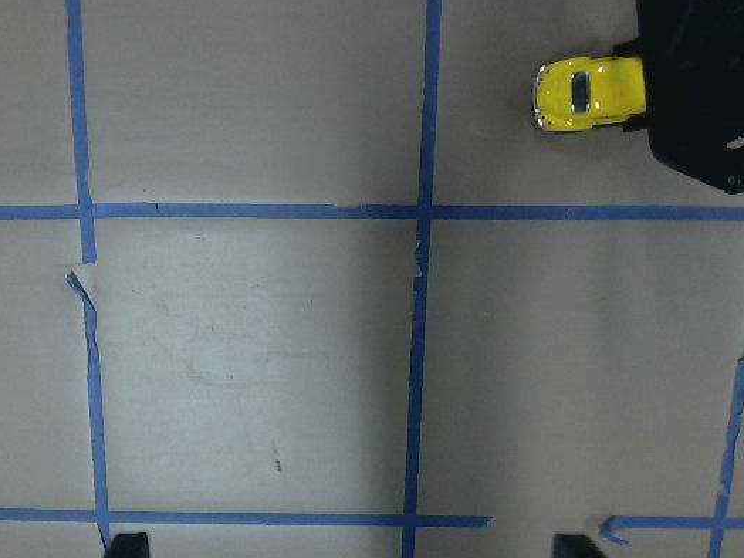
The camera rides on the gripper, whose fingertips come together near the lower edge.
What's the forward offset of the yellow beetle car from the fingertips along the tool axis? Tell me briefly. -> Around 11.0 inches to go.
Where does the yellow beetle car sit laterally compared with the fingertips? Tell me briefly. -> Around 6.6 inches to the right.
